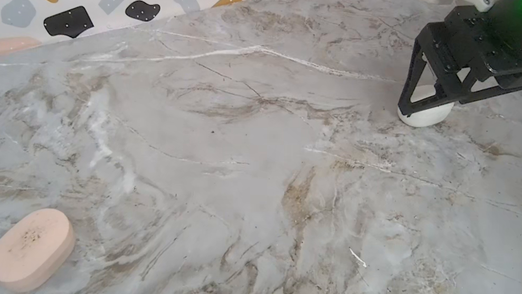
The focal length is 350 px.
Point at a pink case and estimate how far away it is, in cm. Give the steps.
Pixel: (30, 249)
Endpoints: (10, 227), (54, 272)
Size in the image = √((54 - 10)² + (272 - 227)²) = 63 px
Real size ≈ 4.5 cm
Distance = focal length × real size / size in the image = 350 × 4.5 / 63 = 25.0 cm
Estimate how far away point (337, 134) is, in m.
0.383
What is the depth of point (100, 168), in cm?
33.3
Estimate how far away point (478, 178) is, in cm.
35.9
